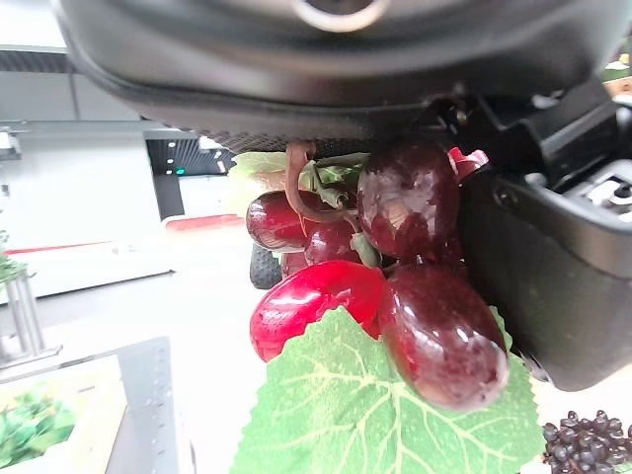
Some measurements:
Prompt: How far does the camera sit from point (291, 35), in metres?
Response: Estimated at 0.044m.

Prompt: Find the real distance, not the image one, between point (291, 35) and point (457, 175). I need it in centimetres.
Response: It's about 4.7cm.

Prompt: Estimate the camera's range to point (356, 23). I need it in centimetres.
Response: Point (356, 23) sits about 4.3cm away.

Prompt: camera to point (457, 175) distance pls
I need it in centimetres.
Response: Close to 7.1cm.

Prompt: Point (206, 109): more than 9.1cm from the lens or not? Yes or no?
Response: no

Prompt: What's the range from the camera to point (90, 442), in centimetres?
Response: 48.9cm, roughly.

